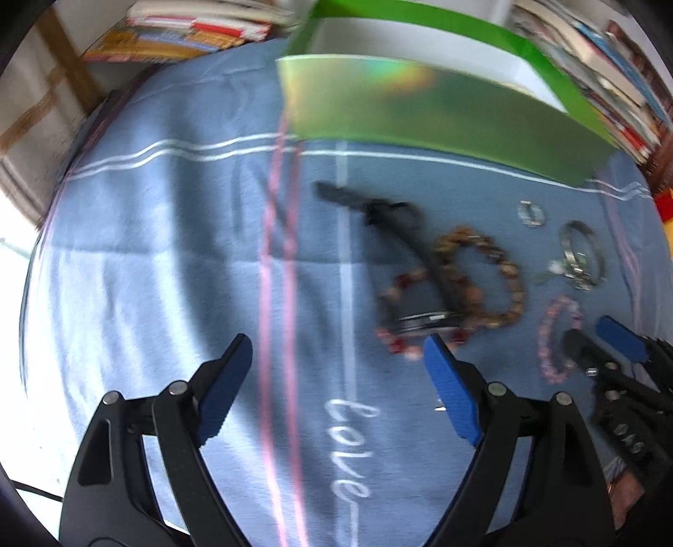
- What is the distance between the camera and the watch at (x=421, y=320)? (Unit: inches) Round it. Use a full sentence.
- Along the camera's viewing axis, the watch at (x=421, y=320) is 5 inches out.
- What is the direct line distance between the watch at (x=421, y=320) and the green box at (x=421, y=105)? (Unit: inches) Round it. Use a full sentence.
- The green box at (x=421, y=105) lies at a distance from the watch at (x=421, y=320) of about 5 inches.
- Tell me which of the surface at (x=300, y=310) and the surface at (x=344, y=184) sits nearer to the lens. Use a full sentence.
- Of the surface at (x=300, y=310) and the surface at (x=344, y=184), nearest the camera position is the surface at (x=300, y=310).
